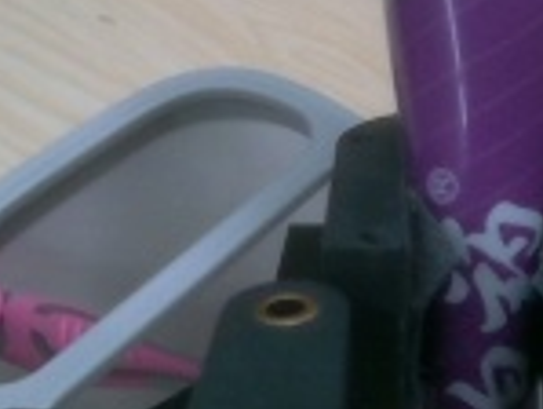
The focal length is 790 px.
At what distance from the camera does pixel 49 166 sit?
138 millimetres

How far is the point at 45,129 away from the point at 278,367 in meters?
0.26

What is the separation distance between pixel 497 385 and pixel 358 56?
246 mm

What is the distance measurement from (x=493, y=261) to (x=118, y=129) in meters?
0.08

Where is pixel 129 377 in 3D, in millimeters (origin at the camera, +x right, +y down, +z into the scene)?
(-19, 23, 115)

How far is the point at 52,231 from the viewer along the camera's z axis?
0.14m

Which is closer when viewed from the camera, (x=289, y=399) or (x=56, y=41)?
(x=289, y=399)

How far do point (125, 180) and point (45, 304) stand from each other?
28 millimetres

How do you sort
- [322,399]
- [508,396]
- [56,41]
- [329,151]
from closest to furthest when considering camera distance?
[322,399] < [508,396] < [329,151] < [56,41]

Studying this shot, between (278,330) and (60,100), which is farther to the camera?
(60,100)

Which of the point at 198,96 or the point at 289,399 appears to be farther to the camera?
the point at 198,96

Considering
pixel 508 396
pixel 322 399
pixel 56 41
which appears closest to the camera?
pixel 322 399

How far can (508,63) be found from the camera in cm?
7.7

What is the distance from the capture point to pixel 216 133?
15.1 cm

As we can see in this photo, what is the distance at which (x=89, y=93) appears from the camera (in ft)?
1.05

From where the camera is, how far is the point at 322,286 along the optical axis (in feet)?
0.25

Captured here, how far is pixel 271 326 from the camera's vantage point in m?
0.07

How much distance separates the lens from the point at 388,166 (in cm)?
8.9

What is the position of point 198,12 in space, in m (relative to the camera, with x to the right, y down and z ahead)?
(-0.031, -0.083, 0.344)

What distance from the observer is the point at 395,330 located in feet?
0.25

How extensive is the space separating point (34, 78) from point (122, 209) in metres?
0.20

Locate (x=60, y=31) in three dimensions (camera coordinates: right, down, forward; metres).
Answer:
(-0.088, -0.074, 0.344)
